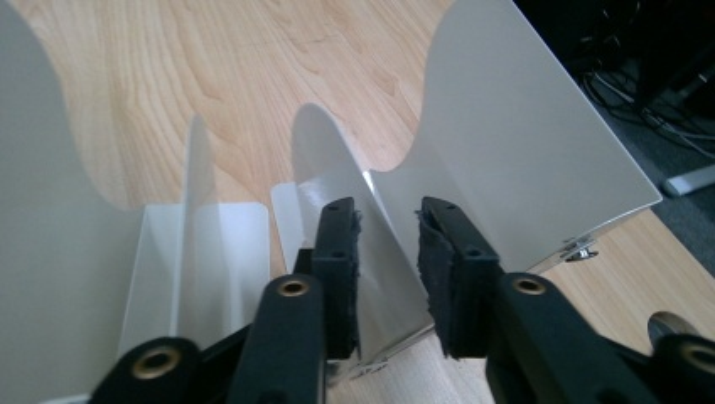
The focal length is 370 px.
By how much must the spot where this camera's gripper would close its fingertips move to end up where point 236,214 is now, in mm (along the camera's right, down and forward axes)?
(-95, 2, 151)

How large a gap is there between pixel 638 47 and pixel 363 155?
192.8 cm

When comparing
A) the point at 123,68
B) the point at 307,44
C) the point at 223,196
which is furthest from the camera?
the point at 307,44

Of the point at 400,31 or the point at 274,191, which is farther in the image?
the point at 400,31

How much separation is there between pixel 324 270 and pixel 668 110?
6.900 feet

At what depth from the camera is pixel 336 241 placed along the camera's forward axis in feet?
0.264

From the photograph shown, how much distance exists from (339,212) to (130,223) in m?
0.210

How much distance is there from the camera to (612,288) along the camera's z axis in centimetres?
29.0

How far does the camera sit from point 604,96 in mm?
1567

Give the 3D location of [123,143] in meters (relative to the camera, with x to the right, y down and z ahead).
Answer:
(-0.177, -0.044, 0.277)

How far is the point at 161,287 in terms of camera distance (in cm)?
22.9

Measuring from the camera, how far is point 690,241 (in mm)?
1256

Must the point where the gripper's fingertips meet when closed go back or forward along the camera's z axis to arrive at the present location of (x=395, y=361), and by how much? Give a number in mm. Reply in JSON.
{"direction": "forward", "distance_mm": 118}

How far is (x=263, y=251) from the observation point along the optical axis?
9.95 inches

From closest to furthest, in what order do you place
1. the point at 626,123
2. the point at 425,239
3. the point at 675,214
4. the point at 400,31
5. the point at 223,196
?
1. the point at 425,239
2. the point at 223,196
3. the point at 400,31
4. the point at 675,214
5. the point at 626,123

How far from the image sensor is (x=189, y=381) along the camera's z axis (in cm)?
5.1

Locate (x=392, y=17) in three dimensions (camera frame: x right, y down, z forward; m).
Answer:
(0.042, -0.219, 0.433)

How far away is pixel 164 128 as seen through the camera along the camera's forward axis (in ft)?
0.953

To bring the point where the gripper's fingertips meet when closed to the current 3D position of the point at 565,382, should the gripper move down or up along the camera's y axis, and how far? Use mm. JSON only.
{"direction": "down", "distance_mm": 17}

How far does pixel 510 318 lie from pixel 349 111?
297mm

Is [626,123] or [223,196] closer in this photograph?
[223,196]

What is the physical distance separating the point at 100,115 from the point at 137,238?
118mm

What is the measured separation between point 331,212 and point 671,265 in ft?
1.176

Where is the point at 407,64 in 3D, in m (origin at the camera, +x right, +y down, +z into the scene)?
(0.054, -0.147, 0.391)

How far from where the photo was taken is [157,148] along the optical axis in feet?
0.918

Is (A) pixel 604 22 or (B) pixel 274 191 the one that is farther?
(A) pixel 604 22

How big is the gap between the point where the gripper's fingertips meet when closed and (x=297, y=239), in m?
0.159
